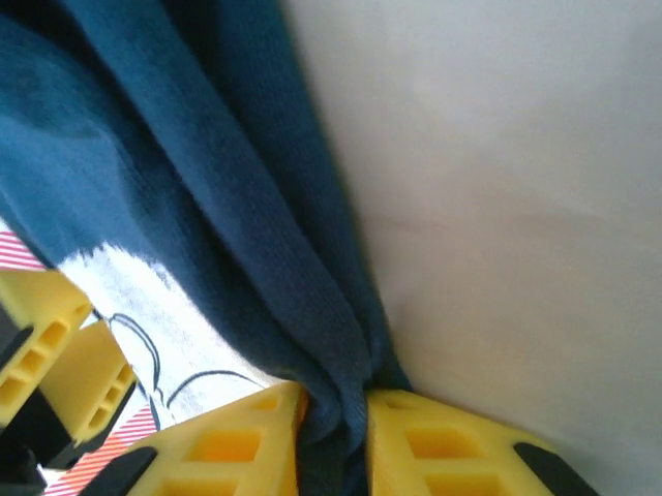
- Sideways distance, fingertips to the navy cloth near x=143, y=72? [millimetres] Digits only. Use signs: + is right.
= -30
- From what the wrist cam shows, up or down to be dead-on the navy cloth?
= up
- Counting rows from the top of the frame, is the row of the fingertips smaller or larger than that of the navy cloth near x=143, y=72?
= larger
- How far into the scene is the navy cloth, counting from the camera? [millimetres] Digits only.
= 64
